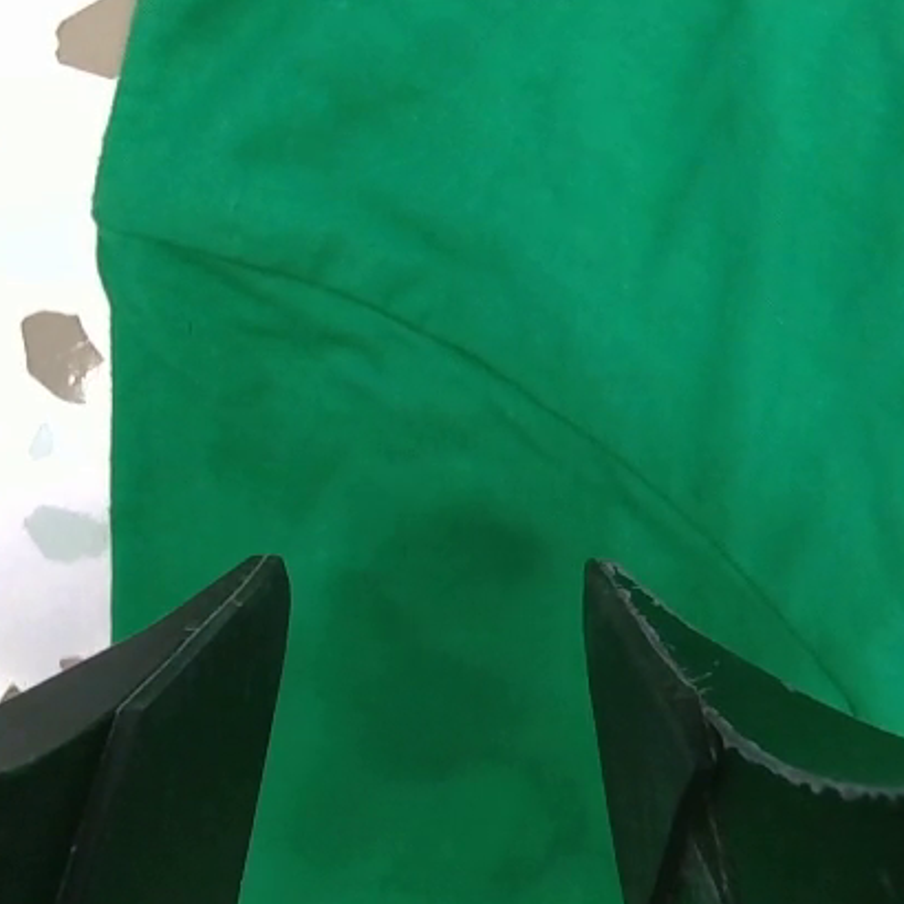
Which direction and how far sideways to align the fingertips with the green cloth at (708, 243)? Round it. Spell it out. Two inches to the right
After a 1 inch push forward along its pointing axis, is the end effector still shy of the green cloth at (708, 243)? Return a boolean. True
